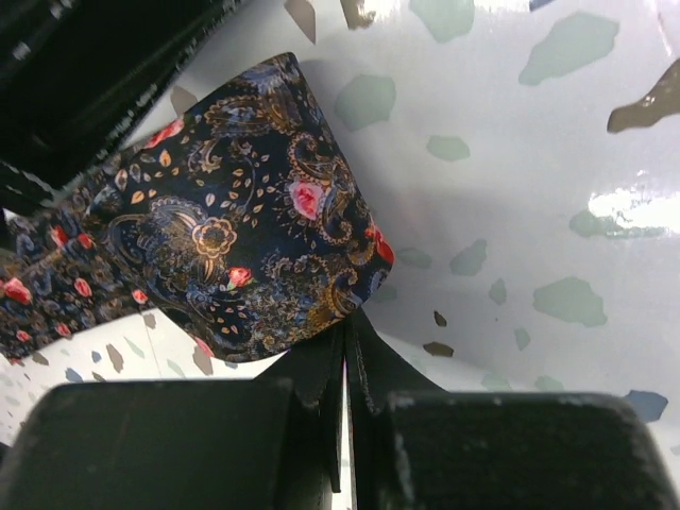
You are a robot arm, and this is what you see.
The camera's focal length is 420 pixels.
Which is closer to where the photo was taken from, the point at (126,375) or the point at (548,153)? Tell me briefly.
The point at (548,153) is the nearer one.
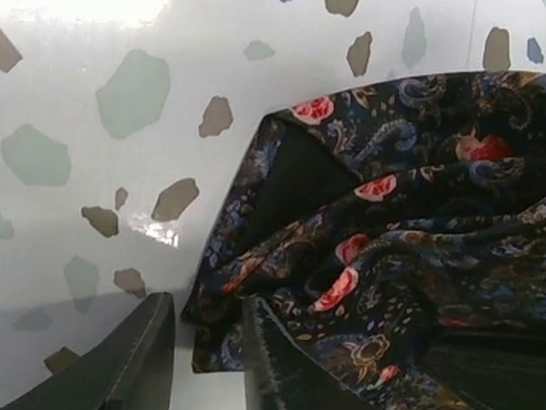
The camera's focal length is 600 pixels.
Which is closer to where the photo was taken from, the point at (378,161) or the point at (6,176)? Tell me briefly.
The point at (6,176) is the nearer one.
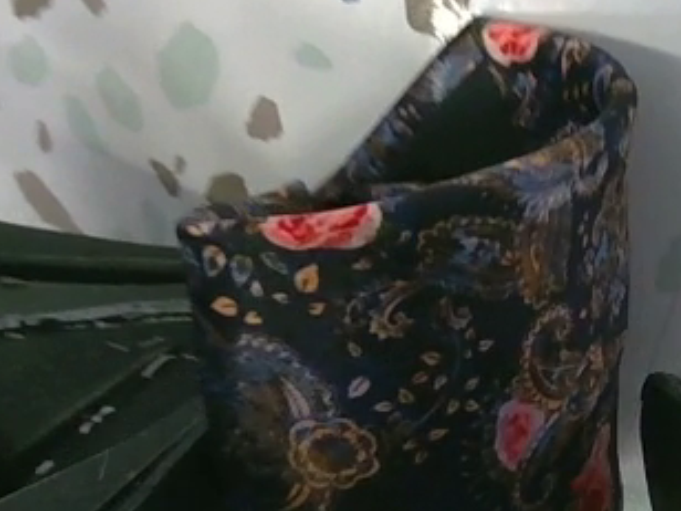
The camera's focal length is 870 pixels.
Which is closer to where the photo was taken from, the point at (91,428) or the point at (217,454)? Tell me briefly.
The point at (217,454) is the nearer one.
